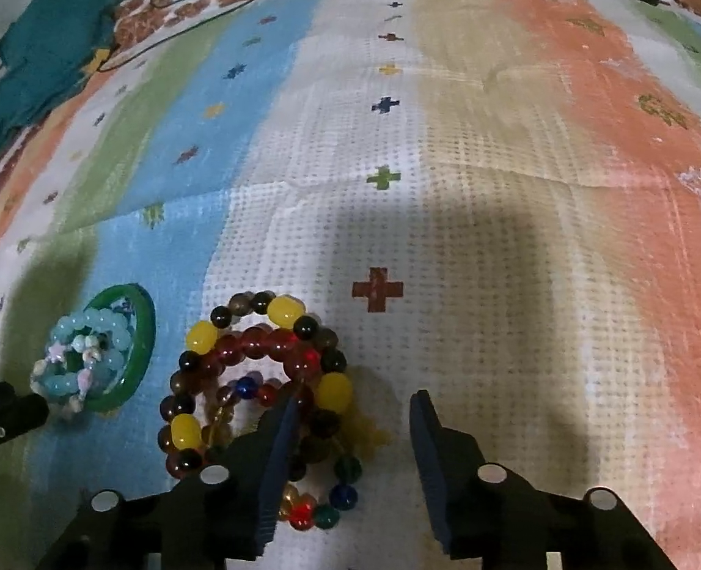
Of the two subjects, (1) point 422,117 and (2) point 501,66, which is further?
(2) point 501,66

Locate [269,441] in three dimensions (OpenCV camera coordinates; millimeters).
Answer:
(-21, 39, 86)

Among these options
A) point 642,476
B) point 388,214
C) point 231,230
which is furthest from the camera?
point 231,230

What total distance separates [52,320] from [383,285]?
223 mm

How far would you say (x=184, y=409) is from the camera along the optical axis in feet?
0.430

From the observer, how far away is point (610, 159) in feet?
0.505

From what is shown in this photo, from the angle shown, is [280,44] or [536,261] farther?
[280,44]

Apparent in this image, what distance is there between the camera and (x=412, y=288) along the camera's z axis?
145 mm

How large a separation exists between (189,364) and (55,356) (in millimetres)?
115

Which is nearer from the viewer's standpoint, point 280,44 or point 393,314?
point 393,314

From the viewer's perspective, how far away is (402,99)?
0.674 ft

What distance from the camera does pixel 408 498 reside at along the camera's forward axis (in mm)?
109

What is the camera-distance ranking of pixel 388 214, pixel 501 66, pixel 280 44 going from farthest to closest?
pixel 280 44 > pixel 501 66 > pixel 388 214

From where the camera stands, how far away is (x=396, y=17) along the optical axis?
0.283 metres

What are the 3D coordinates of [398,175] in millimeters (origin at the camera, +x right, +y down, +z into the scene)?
(23, -52, 173)

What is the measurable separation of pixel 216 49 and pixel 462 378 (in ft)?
1.325

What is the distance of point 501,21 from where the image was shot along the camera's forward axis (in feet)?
0.829

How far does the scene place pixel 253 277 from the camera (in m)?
0.166

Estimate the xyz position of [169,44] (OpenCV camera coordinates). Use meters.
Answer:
(-0.250, -0.338, 0.400)

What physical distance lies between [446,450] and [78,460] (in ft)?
0.615

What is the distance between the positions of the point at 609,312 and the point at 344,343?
10.5cm

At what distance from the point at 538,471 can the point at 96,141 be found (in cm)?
43.8

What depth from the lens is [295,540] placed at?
11.0cm
